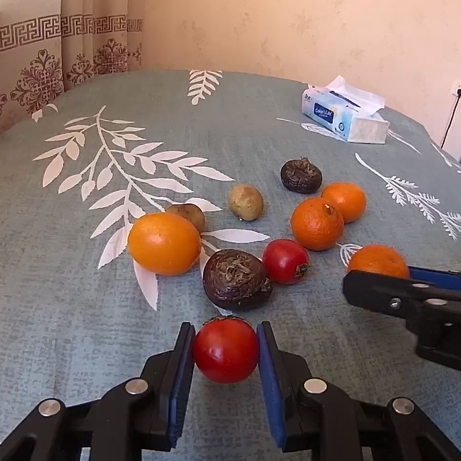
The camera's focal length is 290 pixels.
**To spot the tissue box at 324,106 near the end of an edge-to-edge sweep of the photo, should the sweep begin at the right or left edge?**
Left

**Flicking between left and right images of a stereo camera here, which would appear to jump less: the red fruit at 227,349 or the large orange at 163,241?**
The large orange

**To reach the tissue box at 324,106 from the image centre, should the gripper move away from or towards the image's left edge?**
Away from

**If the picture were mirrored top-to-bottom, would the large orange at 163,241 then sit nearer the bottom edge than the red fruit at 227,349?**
Yes

